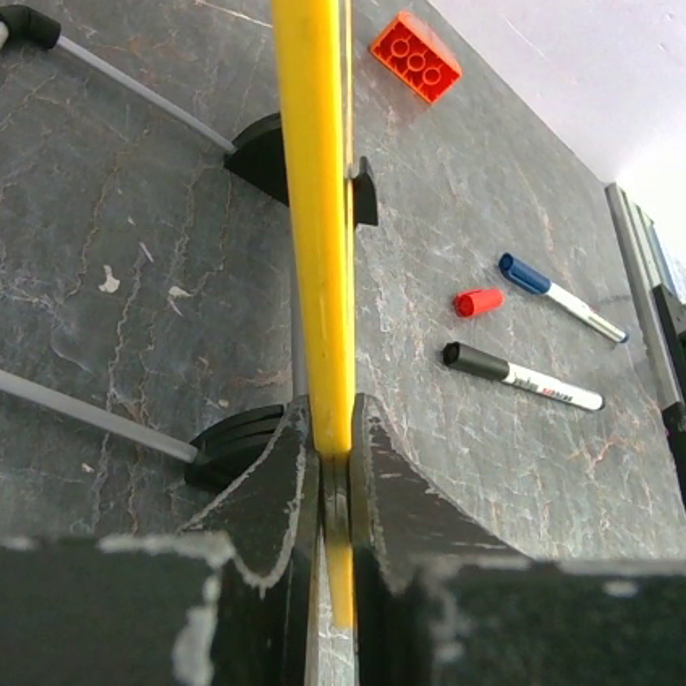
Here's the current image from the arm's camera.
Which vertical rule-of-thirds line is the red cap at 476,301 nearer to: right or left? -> Right.
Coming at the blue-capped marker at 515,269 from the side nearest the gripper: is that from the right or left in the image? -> Left.
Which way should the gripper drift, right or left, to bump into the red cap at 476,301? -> Right.
